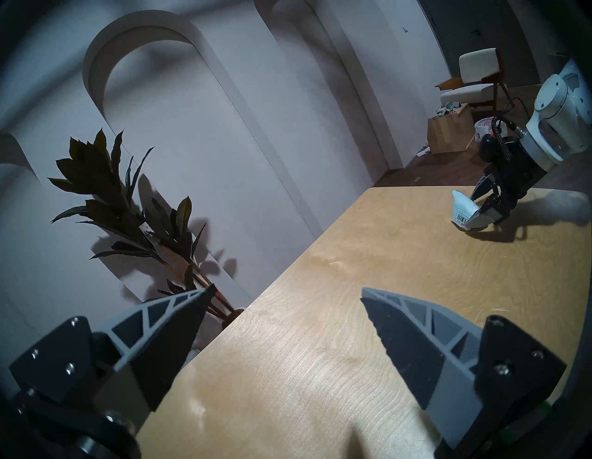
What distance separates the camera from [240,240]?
5.672 feet

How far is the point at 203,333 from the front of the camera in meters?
1.451

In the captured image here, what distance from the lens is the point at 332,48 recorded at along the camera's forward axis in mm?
1983

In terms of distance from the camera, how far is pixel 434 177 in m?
1.913

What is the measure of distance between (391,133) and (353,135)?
42.0 centimetres

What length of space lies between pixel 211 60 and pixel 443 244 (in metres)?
1.731

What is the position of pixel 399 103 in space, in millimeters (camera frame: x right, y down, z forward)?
(1188, -1347, 2258)

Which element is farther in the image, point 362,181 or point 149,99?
point 362,181

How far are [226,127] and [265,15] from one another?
1093 millimetres

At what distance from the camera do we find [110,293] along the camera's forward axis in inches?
50.69

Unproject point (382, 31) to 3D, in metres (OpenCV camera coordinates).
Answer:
(0.998, -2.122, 2.054)

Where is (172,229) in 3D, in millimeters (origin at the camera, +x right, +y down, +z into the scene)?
(-665, 9, 1235)

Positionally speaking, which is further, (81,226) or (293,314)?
(81,226)

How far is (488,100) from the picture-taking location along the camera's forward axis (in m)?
1.973

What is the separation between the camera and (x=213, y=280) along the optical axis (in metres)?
1.464

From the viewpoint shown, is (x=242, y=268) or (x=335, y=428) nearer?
(x=335, y=428)

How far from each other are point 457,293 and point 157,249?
1.315 meters

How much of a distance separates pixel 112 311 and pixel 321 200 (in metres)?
1.707

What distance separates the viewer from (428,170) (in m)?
2.064

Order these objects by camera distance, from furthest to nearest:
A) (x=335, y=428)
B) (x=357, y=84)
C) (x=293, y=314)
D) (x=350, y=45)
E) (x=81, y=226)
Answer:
1. (x=357, y=84)
2. (x=350, y=45)
3. (x=81, y=226)
4. (x=293, y=314)
5. (x=335, y=428)

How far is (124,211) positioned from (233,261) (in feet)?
2.856

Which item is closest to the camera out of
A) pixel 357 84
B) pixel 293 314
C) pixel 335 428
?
pixel 335 428

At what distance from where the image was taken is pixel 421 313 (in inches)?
3.17
